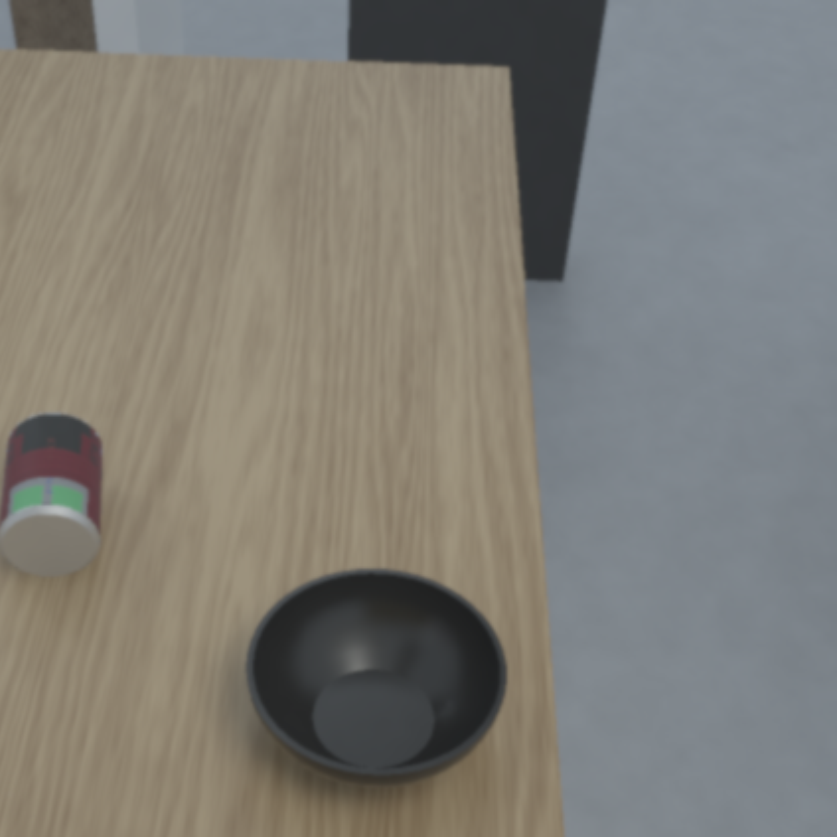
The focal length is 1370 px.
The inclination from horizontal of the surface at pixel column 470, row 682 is 51°.
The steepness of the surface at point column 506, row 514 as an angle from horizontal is 0°.
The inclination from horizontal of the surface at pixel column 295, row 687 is 42°.
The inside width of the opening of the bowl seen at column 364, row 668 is 0.161 m.
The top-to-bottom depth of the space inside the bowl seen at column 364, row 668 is 0.056 m.
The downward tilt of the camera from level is 41°.
